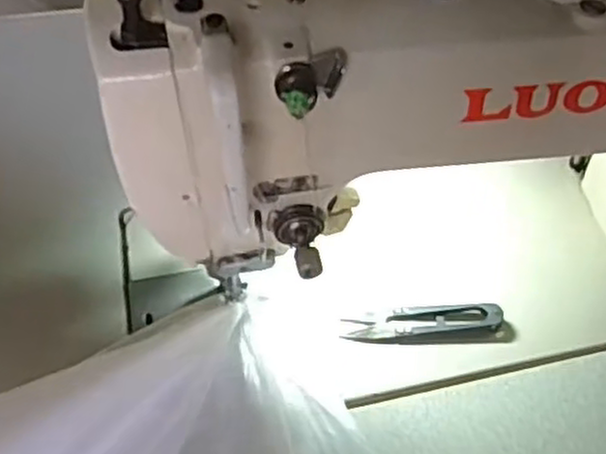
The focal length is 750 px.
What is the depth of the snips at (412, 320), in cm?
47.6
